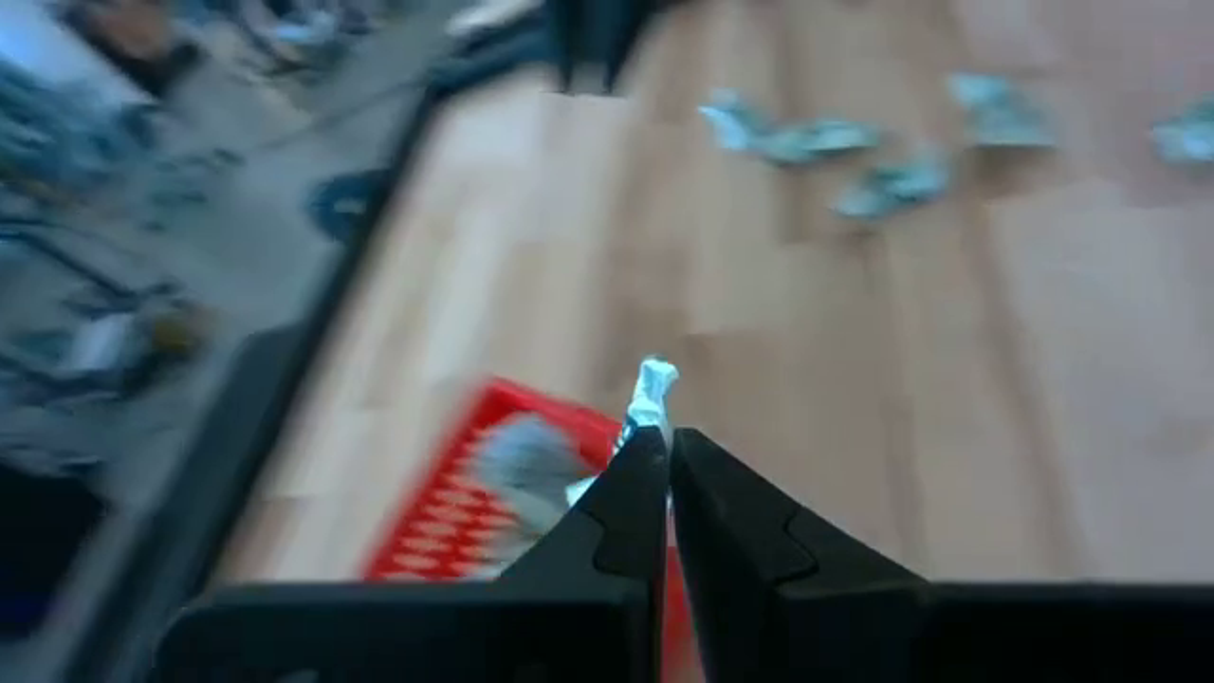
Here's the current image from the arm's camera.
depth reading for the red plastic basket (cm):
23.8
